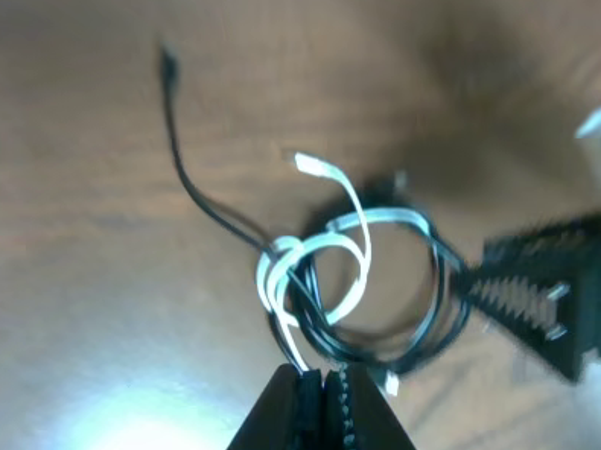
- the spot at 22,288 or the spot at 592,385 nearer to camera
- The spot at 22,288.
- hey which is further back, the spot at 563,0 or the spot at 490,306
- The spot at 563,0.
- depth of the spot at 219,134
No need to be exact. Spell it out.
- Three hundred forty-one millimetres.
- How far away does the spot at 515,432 sit from the point where this was shot? No need to be exact. Spell it out.
- Four hundred eleven millimetres.
- Determine the distance from the spot at 219,134 to the spot at 515,432. No need to be exact. Spell it out.
- Three hundred forty-three millimetres.
- need distance the spot at 22,288 to the spot at 563,0
No need to be exact. Spell it out.
- Five hundred thirty-one millimetres.
- distance from camera to the spot at 543,408? No need to be exact. Spell it out.
- Four hundred twenty-four millimetres.
